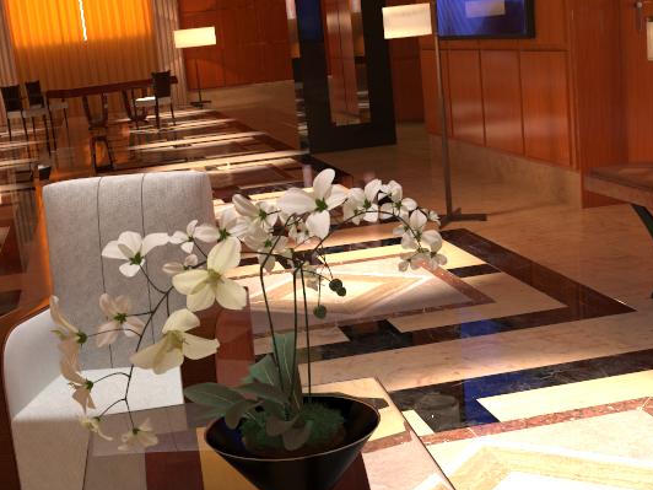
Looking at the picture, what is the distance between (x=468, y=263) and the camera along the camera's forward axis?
6061 millimetres

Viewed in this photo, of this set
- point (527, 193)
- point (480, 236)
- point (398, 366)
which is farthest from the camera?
point (527, 193)

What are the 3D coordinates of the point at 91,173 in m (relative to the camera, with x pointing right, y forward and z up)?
(-2.61, 12.05, 0.79)

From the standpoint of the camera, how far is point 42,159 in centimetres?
1423

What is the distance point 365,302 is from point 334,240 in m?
1.67

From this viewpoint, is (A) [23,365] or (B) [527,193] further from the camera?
(B) [527,193]

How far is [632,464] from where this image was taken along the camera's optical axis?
10.8 feet

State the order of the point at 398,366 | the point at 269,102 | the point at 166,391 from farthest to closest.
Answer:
the point at 269,102
the point at 398,366
the point at 166,391

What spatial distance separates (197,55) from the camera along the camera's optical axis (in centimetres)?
2272

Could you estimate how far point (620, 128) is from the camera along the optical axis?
23.8 ft

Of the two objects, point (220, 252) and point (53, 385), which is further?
point (53, 385)

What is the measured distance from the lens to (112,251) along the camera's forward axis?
200 cm

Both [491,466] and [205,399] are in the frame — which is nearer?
[205,399]

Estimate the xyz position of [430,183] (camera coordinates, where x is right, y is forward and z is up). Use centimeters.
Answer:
(86, 901, 51)

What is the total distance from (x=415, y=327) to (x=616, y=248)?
170 cm

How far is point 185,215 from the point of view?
3421mm

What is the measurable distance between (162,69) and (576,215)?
651 inches

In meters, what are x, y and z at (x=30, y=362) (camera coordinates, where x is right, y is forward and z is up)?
(-0.89, 3.26, -0.36)

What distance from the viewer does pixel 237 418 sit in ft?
6.06

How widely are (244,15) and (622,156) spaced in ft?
54.0

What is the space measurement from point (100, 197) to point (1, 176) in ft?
32.0

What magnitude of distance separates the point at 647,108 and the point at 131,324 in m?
5.57

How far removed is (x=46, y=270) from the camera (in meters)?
6.99
